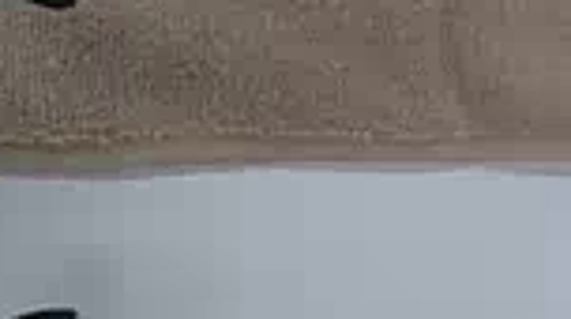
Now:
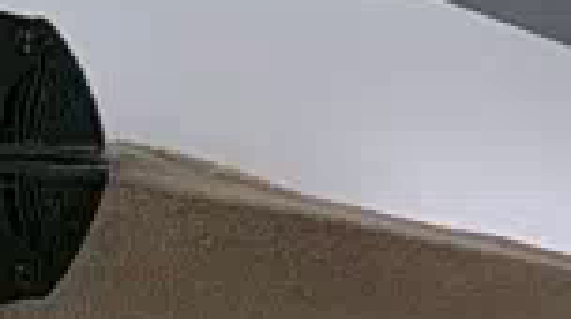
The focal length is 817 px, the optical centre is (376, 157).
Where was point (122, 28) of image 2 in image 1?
out of view
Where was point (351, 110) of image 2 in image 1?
out of view
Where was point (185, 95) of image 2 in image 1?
out of view
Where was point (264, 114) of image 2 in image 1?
out of view
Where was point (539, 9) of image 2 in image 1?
out of view
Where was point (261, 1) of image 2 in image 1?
out of view
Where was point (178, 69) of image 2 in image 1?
out of view
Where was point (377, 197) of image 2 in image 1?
out of view
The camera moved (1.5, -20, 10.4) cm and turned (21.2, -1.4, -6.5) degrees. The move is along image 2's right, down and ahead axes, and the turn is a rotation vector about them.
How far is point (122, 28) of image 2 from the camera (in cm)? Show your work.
In image 1: out of view, so can't triangulate
Depth by eye ≈ 36.4 cm
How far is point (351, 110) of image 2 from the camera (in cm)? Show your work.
In image 1: out of view, so can't triangulate
Depth by eye ≈ 39.9 cm
